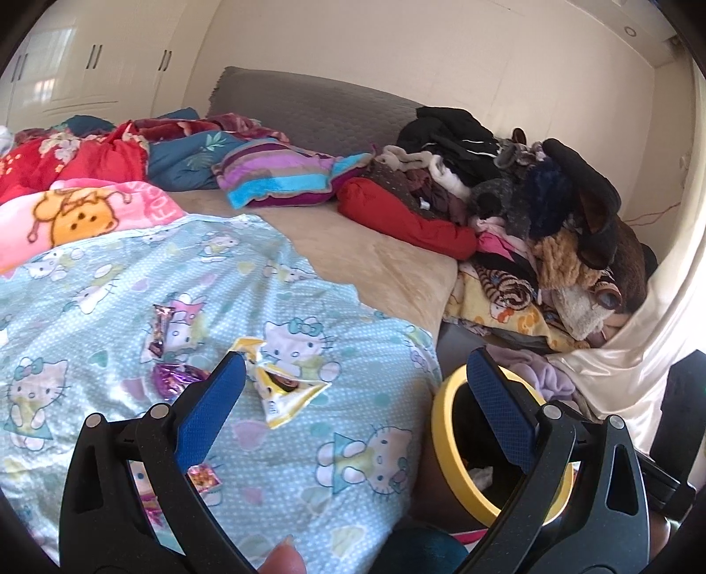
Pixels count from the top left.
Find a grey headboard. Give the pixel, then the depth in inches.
(309, 106), 57 inches

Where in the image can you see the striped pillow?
(283, 175)

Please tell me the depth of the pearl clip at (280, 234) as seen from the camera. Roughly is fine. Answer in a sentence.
I can't find the pearl clip in this picture.

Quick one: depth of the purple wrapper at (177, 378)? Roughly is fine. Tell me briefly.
Roughly 9 inches.

